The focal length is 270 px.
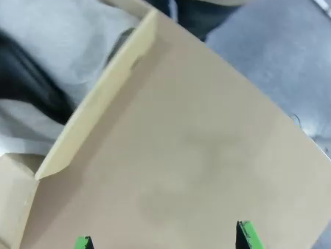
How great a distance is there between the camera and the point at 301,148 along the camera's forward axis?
1.285ft

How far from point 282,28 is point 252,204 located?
4.164 feet

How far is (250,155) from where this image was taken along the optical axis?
1.258ft

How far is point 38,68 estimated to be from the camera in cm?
28.8

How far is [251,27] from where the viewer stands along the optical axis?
4.327 ft

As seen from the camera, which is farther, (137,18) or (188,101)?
(188,101)

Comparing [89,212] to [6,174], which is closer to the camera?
[6,174]

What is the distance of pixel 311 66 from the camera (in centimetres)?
134.9

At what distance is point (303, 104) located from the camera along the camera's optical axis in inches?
52.56

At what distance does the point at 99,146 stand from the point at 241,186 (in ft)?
0.704

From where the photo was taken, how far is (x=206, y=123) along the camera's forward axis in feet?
1.243

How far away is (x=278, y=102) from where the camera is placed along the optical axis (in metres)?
1.322

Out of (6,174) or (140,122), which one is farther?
(140,122)

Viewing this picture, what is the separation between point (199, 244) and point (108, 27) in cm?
32.3

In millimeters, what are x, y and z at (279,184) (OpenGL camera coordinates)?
(180, -92, -387)

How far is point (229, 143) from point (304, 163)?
0.137 m

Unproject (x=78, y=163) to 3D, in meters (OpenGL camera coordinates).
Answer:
(-0.124, -0.054, -0.362)
